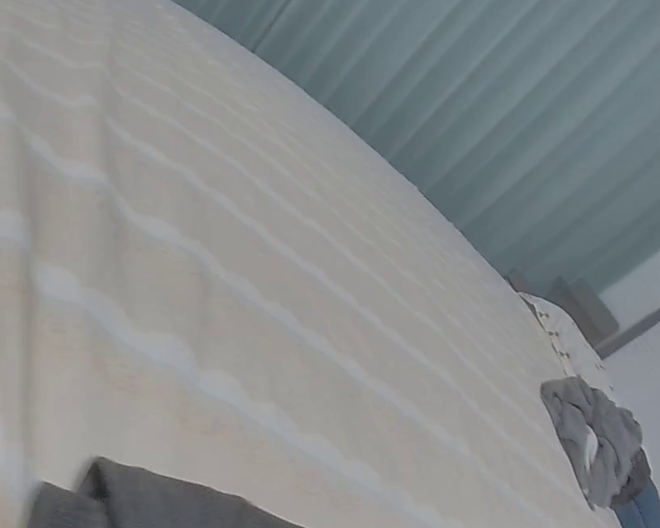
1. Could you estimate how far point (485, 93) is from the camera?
I'd say 1.490 m.
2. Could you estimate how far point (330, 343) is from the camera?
I'd say 0.256 m.
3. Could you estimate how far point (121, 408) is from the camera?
I'd say 0.121 m.
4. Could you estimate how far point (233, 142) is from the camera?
I'd say 0.393 m.
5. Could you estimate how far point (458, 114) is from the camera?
I'd say 1.521 m.
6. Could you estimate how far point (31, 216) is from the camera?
I'd say 0.150 m.
